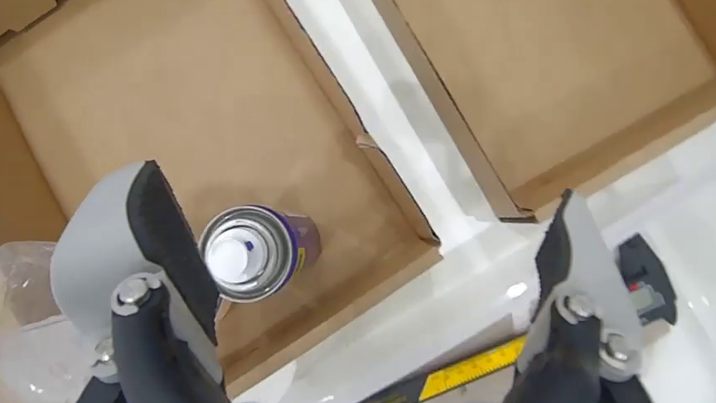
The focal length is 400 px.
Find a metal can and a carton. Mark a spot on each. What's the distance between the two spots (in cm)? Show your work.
Metal can: at (253, 249), depth ≈ 17.1 cm
Carton: at (105, 24), depth ≈ 28.2 cm
Difference across the image ≈ 20.4 cm
Depth difference = 28.2 - 17.1 = 11.1 cm
Distance = √(difference across the image² + depth difference²) = √(20.4² + 11.1²) = 23.2 cm
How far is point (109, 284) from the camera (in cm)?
8.9
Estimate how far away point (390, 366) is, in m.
0.264
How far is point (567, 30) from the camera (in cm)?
28.6
